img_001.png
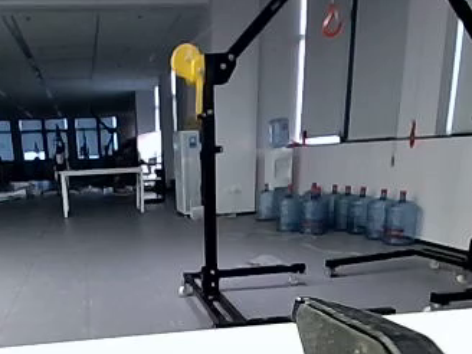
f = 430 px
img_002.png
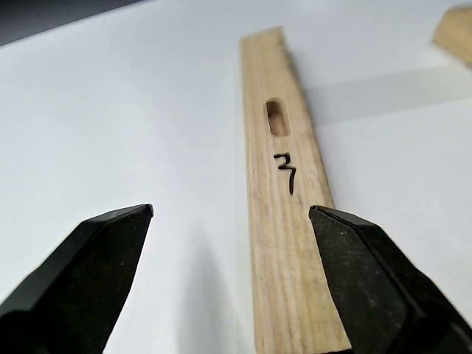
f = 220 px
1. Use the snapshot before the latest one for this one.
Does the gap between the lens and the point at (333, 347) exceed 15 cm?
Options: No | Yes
No
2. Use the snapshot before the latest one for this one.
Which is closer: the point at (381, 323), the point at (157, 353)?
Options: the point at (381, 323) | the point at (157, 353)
the point at (381, 323)
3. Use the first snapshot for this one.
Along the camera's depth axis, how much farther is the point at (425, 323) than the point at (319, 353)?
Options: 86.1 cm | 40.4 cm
40.4 cm
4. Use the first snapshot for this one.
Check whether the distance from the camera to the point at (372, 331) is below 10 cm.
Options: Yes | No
Yes
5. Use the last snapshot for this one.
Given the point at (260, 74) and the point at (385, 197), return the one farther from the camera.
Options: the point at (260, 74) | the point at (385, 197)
the point at (260, 74)
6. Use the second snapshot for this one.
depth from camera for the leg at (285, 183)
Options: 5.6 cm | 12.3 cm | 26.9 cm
12.3 cm
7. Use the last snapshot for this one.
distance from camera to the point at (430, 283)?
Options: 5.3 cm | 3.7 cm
5.3 cm
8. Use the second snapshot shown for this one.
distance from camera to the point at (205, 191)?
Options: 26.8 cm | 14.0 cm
14.0 cm
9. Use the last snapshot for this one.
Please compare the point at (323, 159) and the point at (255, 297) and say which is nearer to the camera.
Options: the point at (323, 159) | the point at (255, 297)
the point at (255, 297)
